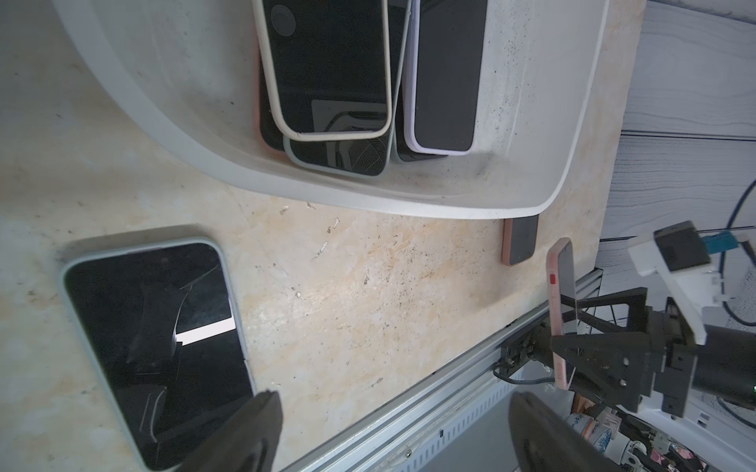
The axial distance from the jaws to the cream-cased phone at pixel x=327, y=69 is 11.4 centimetres.
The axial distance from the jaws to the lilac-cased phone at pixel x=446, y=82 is 18.0 centimetres.
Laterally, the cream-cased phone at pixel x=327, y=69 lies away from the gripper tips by 3.3 centimetres to the left.
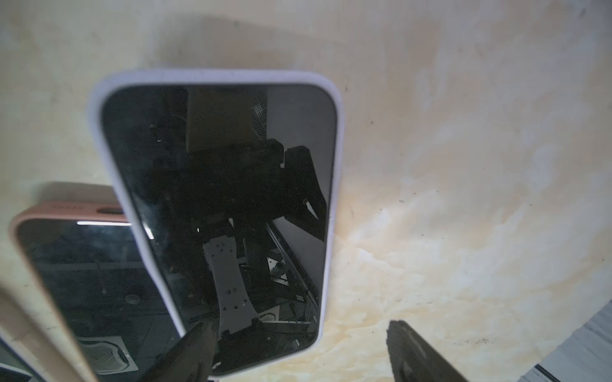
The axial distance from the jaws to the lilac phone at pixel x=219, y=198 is 1.7 centimetres.
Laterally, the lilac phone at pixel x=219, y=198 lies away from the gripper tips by 3.5 centimetres to the left.
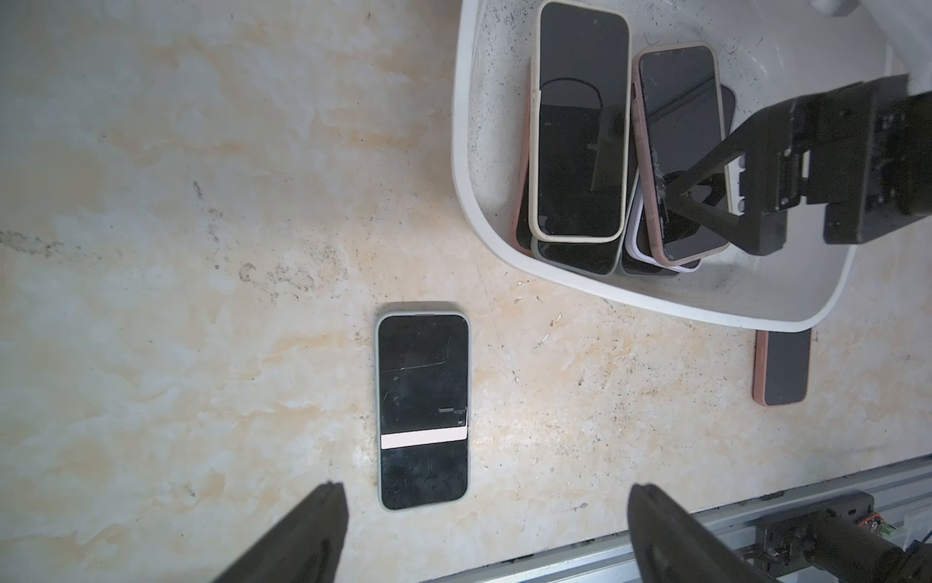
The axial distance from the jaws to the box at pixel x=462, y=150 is 13.5 centimetres.
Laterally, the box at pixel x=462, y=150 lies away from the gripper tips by 0.7 centimetres to the left.
